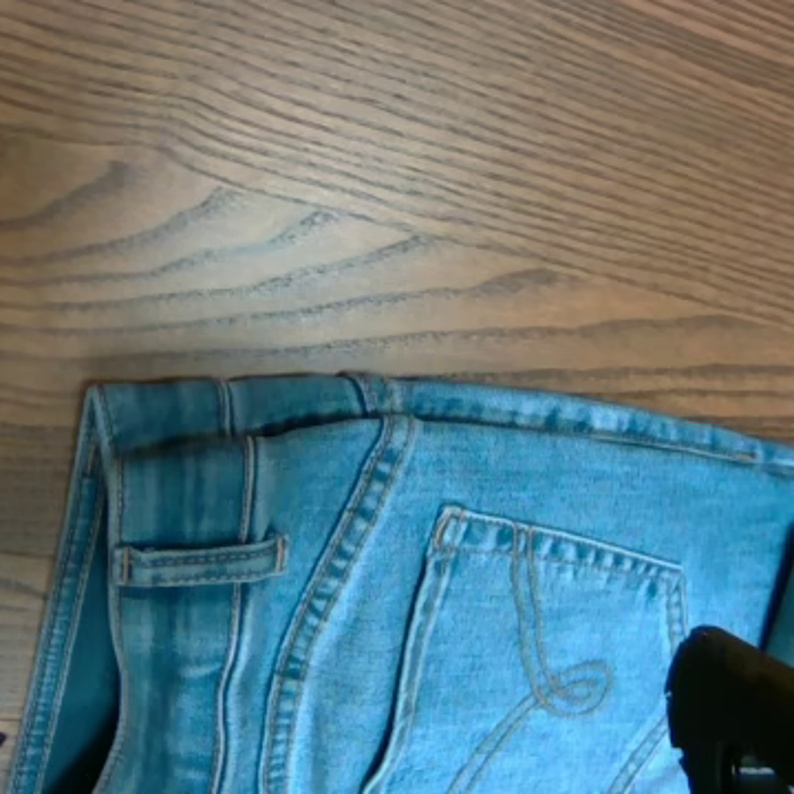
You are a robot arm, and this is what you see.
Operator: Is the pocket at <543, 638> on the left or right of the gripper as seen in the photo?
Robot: Right.
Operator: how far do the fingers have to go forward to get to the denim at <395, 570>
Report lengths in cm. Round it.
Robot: Roughly 11 centimeters.
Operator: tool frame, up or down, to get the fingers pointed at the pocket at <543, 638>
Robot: Down.
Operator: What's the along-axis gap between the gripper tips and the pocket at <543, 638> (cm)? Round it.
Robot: Roughly 12 centimeters.
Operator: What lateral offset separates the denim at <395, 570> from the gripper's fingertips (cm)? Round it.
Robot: 2 centimeters right.
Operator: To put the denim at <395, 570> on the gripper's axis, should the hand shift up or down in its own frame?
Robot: Down.
